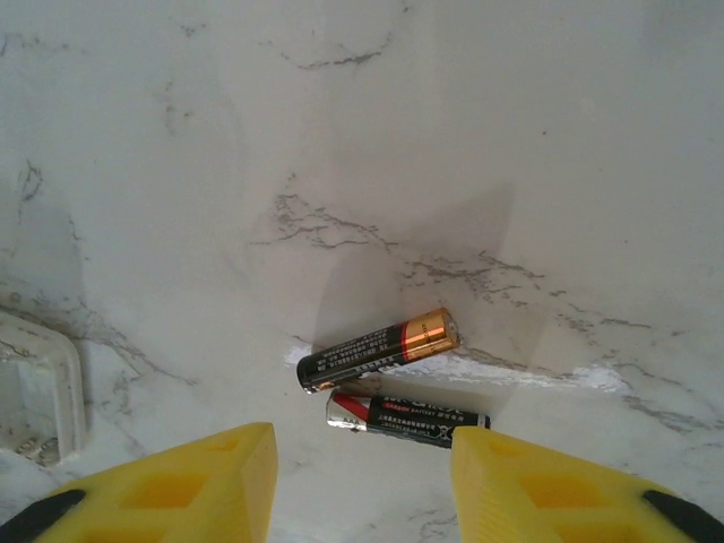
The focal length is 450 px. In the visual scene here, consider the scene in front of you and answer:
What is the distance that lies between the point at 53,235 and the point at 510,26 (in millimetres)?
141

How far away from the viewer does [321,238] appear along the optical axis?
0.113m

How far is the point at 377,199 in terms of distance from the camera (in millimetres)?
106

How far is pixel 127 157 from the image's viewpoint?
0.121 meters

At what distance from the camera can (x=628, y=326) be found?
0.326ft

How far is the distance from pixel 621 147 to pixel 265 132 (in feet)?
0.258

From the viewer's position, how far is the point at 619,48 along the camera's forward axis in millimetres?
83

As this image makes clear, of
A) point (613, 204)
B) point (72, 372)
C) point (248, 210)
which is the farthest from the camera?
point (72, 372)

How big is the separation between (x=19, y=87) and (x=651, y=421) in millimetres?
187

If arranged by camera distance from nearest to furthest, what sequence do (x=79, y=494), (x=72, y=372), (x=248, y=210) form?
(x=79, y=494) < (x=248, y=210) < (x=72, y=372)

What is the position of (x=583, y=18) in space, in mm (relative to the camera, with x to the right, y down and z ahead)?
(42, -49, 83)

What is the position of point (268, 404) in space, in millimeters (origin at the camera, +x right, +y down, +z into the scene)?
(-28, 39, 136)

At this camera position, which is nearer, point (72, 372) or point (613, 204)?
point (613, 204)

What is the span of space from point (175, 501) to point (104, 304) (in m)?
0.092

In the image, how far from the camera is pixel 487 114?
9.3cm

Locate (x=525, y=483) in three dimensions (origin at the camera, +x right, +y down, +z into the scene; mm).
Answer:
(25, 32, 69)

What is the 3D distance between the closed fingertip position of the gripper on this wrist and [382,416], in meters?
0.023

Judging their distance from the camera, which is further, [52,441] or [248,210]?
[52,441]

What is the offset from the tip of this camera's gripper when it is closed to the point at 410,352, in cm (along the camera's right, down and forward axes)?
(1.1, -1.8, 1.3)

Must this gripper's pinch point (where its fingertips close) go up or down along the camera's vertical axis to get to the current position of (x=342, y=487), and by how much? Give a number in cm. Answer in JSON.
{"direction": "down", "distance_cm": 3.0}

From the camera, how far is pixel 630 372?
10.3 cm

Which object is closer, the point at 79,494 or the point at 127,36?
the point at 79,494

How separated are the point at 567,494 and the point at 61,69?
0.153 m

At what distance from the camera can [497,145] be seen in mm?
95

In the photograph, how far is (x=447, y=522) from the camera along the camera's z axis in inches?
5.18

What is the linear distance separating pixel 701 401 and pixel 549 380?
33mm

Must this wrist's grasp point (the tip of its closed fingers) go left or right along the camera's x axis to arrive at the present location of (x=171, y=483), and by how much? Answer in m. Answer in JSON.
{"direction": "left", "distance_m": 0.031}
